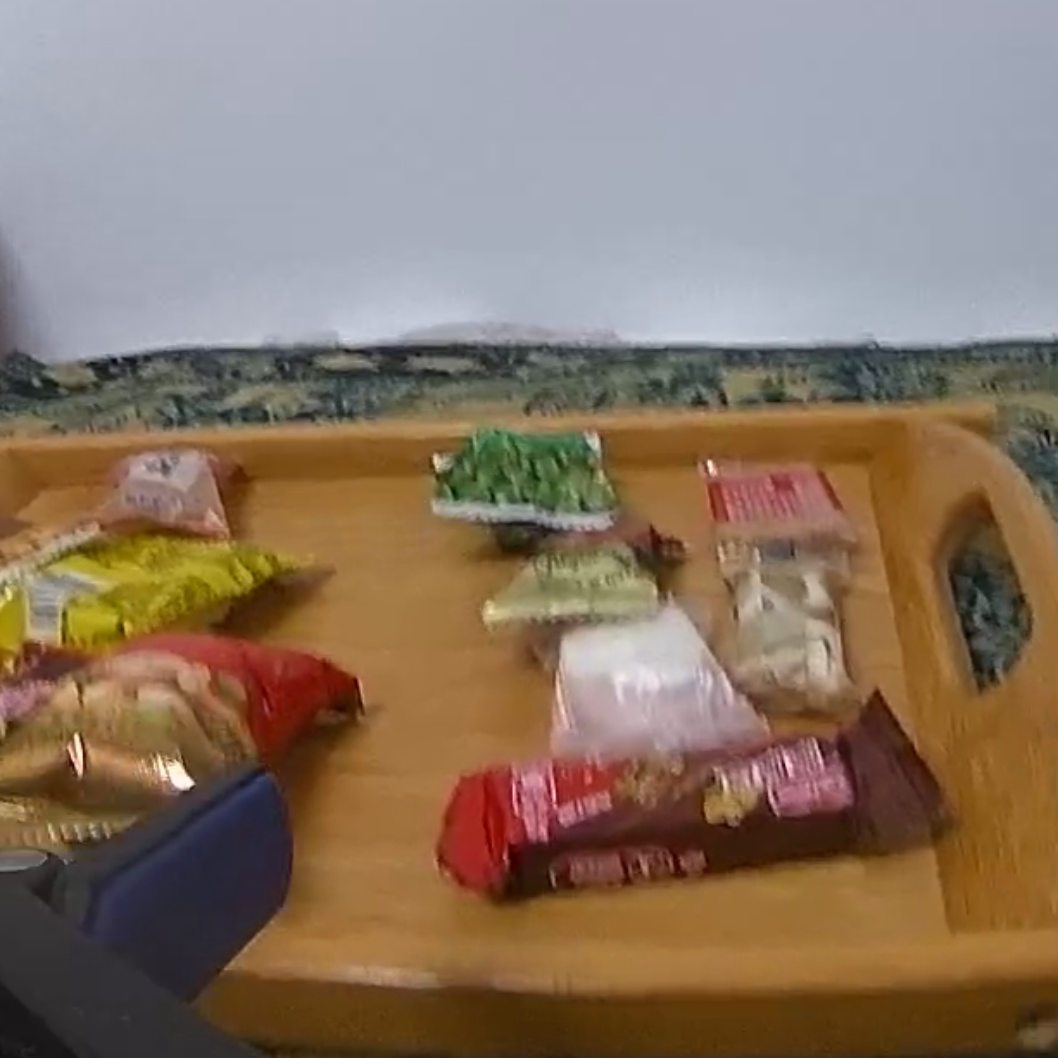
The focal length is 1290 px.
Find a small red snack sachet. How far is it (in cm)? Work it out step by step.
Position in the image: (520, 829)
Opposite edges: (436, 857), (925, 764)
Apparent size = √((925 − 436)² + (857 − 764)²) = 498 px
Real size ≈ 9.5 cm
Distance = focal length × real size / apparent size = 1290 × 9.5 / 498 = 24.6 cm
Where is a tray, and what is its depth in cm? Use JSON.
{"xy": [962, 946], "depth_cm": 19.0}
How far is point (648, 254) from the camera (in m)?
0.68
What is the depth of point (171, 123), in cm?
66.1
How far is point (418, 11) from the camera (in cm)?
63.5
